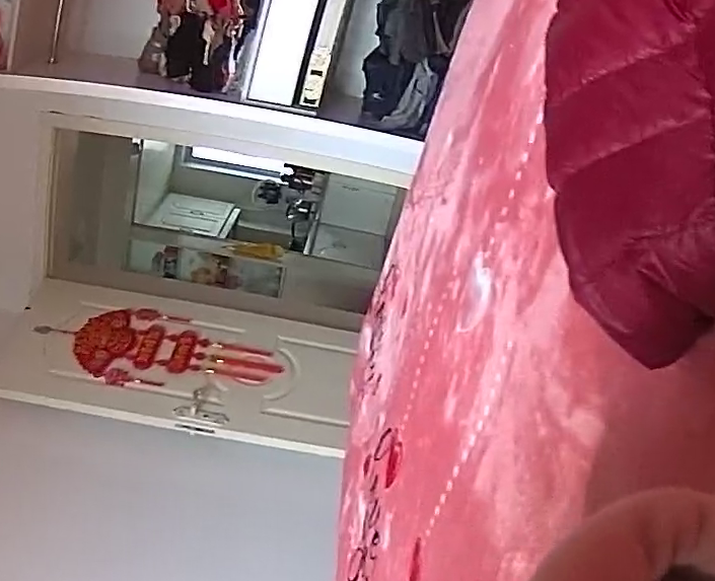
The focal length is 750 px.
1. Need the closer of the spot at [448, 233] and the spot at [382, 54] to the camera.
the spot at [448, 233]
2. how far the spot at [50, 69] from the spot at [414, 78]
Use m.
approx. 1.21 m
3. Now find how far the spot at [407, 154] is from the spot at [298, 474]. Use m.
approx. 1.13 m
4. What's the depth of the spot at [407, 154] in this frame in m?
approx. 2.43 m
5. What's the z-distance of the spot at [298, 474] from the camera in m?
approx. 2.57 m
